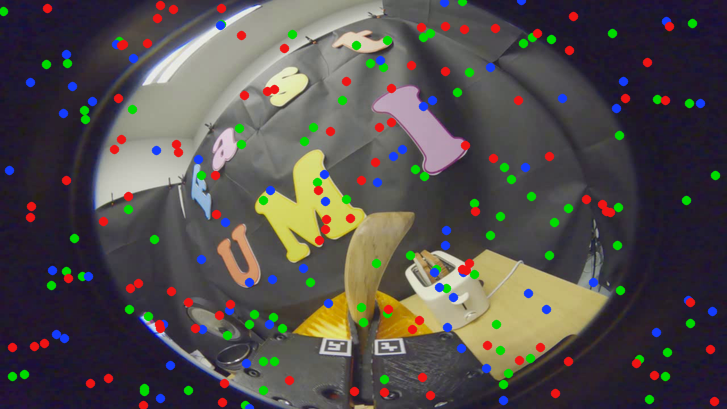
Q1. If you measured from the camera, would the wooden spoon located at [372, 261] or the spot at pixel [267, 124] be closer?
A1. The wooden spoon located at [372, 261]

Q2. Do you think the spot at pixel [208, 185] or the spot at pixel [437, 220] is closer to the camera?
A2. The spot at pixel [437, 220]

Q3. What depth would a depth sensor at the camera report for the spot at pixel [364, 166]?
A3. 52.3 centimeters

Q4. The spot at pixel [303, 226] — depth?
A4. 60.9 centimeters

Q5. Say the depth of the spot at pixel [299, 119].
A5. 56.5 centimeters

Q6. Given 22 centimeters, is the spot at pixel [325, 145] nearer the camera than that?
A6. No

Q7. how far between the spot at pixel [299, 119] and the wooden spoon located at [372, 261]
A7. 69.5 centimeters

